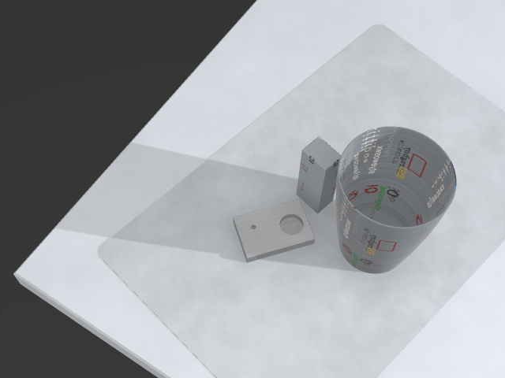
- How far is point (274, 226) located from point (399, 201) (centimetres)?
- ~12.1 cm
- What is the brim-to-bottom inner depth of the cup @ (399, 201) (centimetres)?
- ~12.3 cm
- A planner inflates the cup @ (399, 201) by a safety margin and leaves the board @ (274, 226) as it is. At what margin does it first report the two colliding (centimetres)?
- ~2.2 cm
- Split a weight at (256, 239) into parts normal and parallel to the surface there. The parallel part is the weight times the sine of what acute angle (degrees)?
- ~0 deg
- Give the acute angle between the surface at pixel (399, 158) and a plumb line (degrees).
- ~6 deg
